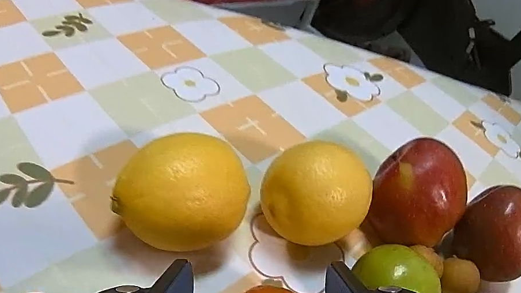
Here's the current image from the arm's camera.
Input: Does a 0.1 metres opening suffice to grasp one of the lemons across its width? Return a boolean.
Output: true
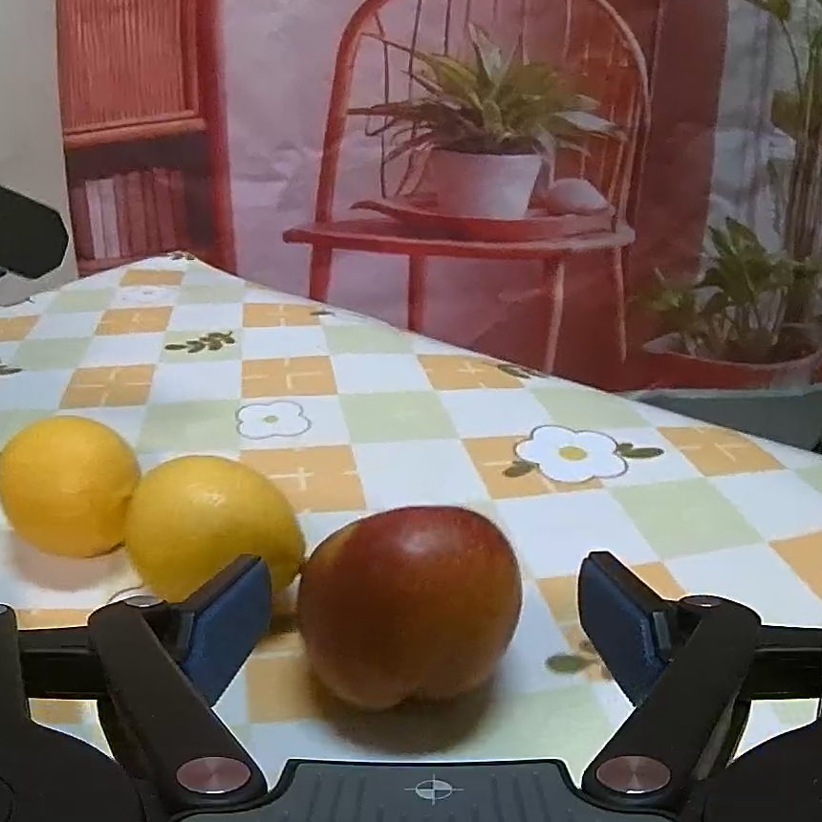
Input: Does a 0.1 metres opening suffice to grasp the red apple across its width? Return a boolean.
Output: true
